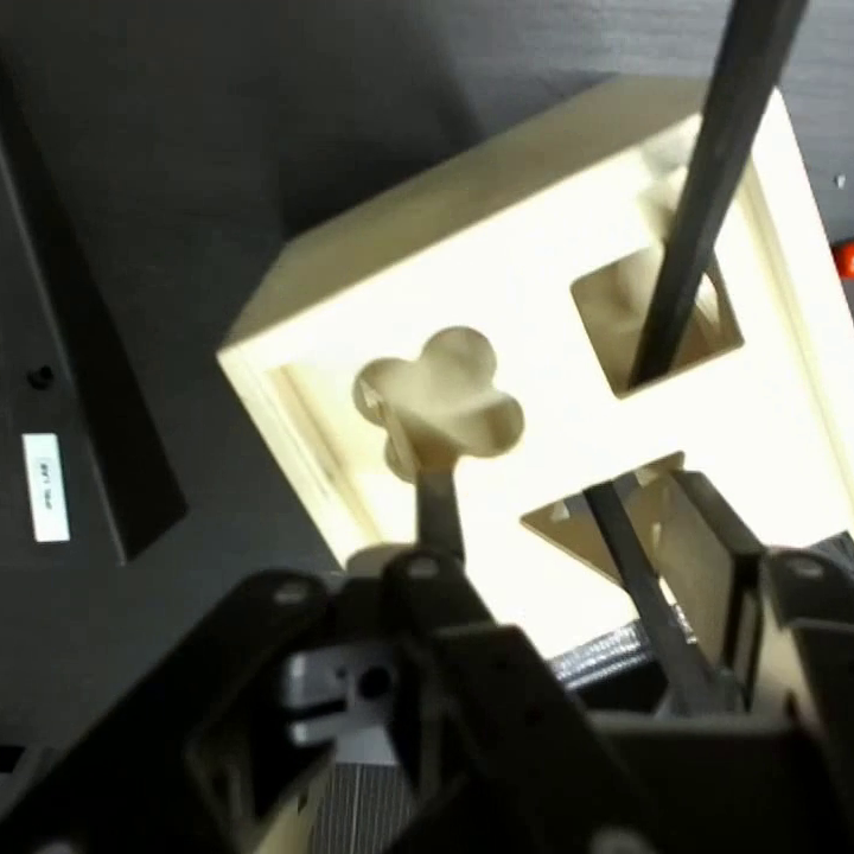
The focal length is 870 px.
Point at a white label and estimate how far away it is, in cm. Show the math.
Location: (42, 446)
Edges: (39, 435), (53, 541)
Size in the image = sqrt((53 - 39)^2 + (541 - 435)^2) = 107 px
True size ≈ 4.1 cm
Depth = focal length * true size / size in the image = 870 * 4.1 / 107 = 33.3 cm
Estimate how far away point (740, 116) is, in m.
0.158
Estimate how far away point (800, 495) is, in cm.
22.8
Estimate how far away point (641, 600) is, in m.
0.238
